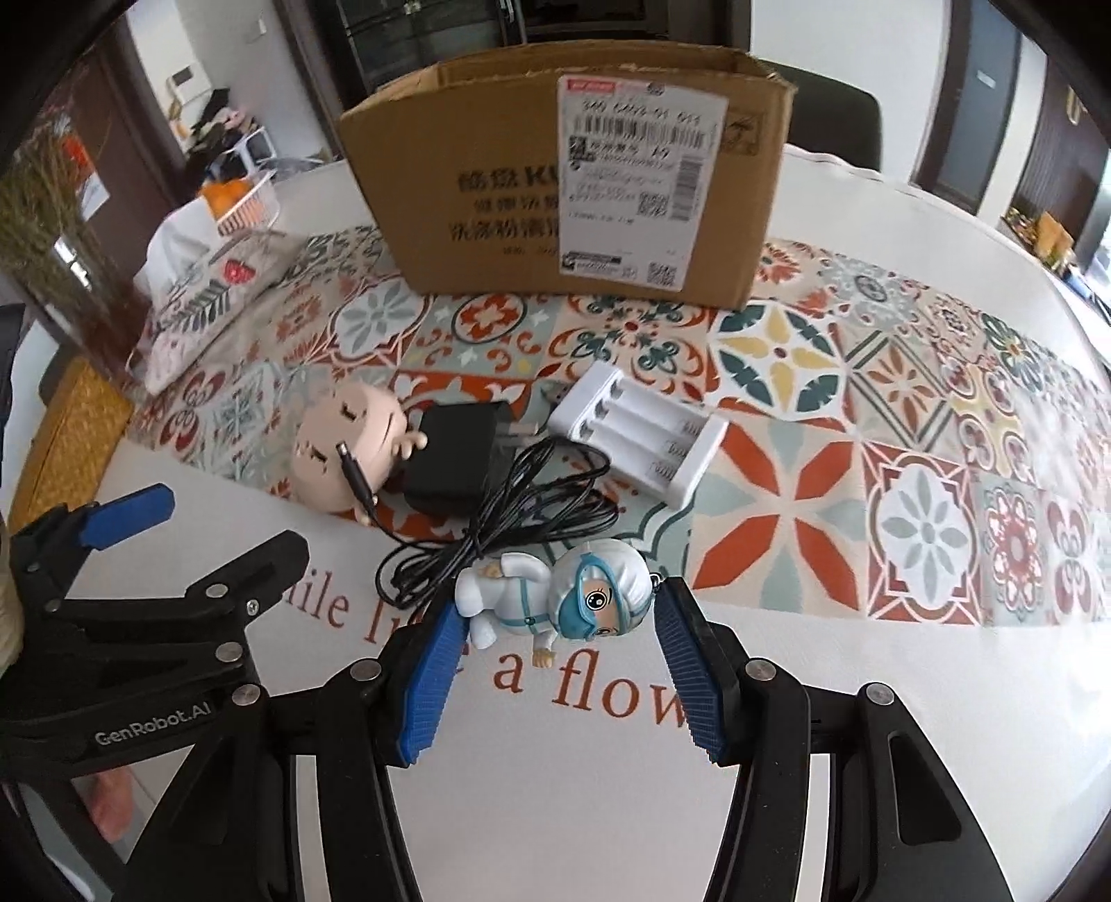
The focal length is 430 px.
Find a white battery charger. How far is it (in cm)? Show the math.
Pixel: (661, 443)
Edge pixels: (566, 395), (707, 467)
Span in the image = √((707 - 566)² + (467 - 395)²) = 158 px
Actual span ≈ 7.5 cm
Depth = focal length · actual span / span in the image = 430 · 7.5 / 158 = 20.4 cm
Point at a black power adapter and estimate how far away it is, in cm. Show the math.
Pixel: (464, 458)
Edge pixels: (442, 515), (480, 402)
Span in the image = √((480 - 442)² + (515 - 402)²) = 119 px
Actual span ≈ 5.4 cm
Depth = focal length · actual span / span in the image = 430 · 5.4 / 119 = 19.5 cm
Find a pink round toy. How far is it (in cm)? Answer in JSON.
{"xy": [360, 415], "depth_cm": 18.9}
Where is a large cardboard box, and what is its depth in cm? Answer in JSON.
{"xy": [453, 151], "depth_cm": 16.8}
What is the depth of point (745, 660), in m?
0.076
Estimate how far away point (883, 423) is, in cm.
19.6
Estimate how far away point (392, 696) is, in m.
0.068
